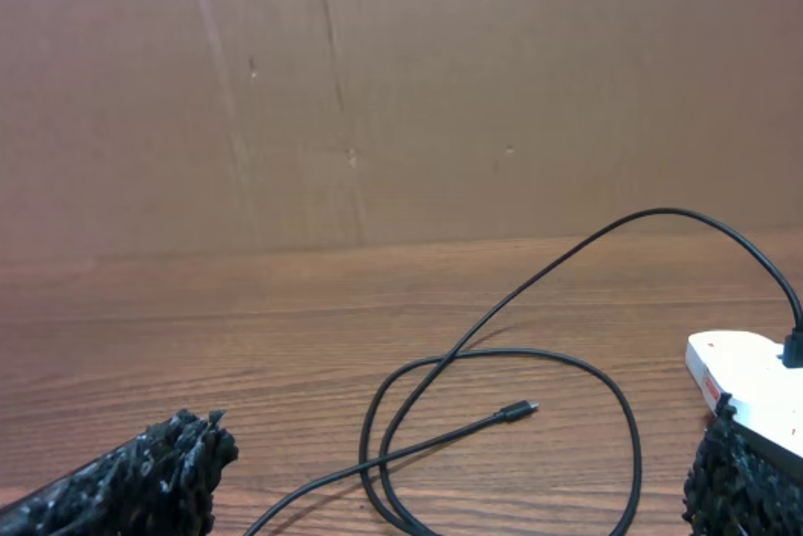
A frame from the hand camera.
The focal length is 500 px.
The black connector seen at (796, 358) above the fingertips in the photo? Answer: Yes.
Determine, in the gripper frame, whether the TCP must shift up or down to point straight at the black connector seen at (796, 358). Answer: Down.
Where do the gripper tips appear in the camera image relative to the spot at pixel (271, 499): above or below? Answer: Above.
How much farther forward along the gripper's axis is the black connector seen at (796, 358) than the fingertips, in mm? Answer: 164 mm.
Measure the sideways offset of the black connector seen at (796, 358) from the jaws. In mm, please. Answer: 192 mm right.
